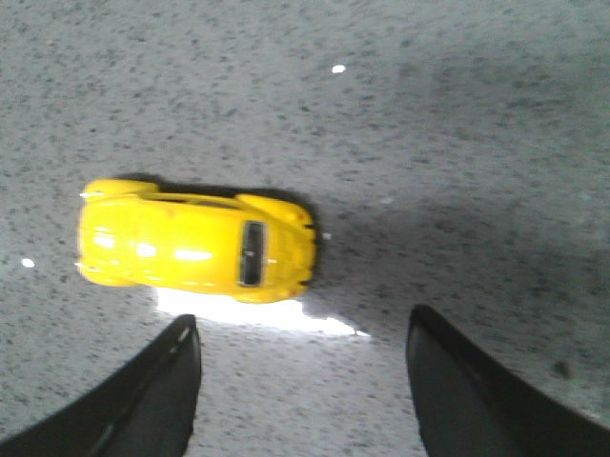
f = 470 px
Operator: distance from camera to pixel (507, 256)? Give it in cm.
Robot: 19.8 cm.
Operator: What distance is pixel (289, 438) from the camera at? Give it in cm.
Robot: Its depth is about 21.3 cm.
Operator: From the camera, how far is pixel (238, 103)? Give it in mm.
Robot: Looks like 217 mm.
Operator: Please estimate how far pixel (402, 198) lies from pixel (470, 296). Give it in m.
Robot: Around 0.050 m.
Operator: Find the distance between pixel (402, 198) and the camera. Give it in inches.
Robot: 8.1 in from the camera.
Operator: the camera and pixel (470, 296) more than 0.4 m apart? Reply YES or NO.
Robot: NO
